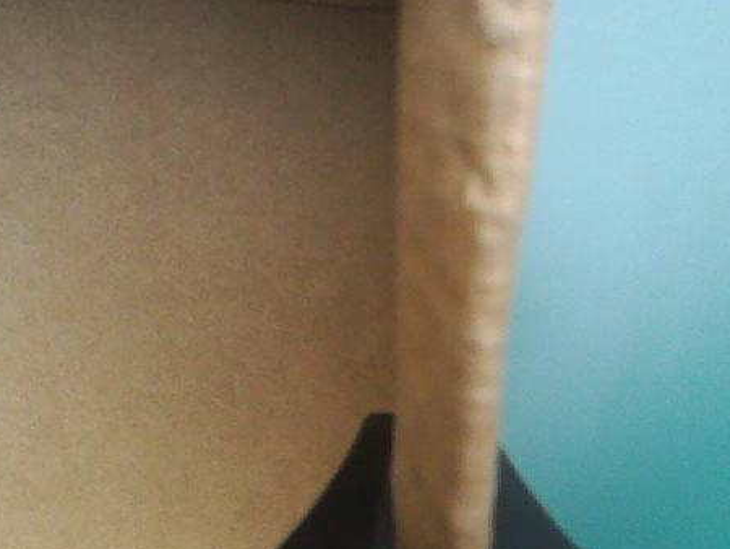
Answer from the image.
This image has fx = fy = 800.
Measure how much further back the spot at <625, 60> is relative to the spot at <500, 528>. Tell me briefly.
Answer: Relative to the spot at <500, 528>, the spot at <625, 60> is further back by 115 millimeters.
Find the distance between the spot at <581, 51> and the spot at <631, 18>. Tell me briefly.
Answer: Between the spot at <581, 51> and the spot at <631, 18>, the distance is 15 millimeters.
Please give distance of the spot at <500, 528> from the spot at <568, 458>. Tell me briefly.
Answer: The estimated distance from the spot at <568, 458> to the spot at <500, 528> is 132 millimeters.
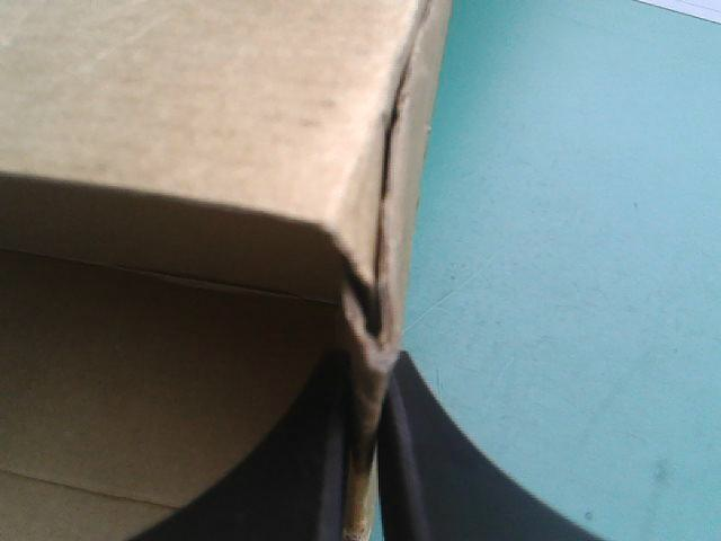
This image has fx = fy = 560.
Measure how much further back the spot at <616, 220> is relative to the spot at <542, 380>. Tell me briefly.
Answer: Relative to the spot at <542, 380>, the spot at <616, 220> is further back by 57 millimeters.
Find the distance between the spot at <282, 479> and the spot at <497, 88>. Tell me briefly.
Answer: Between the spot at <282, 479> and the spot at <497, 88>, the distance is 345 millimeters.
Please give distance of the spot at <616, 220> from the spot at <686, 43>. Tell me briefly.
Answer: The estimated distance from the spot at <686, 43> to the spot at <616, 220> is 198 millimeters.
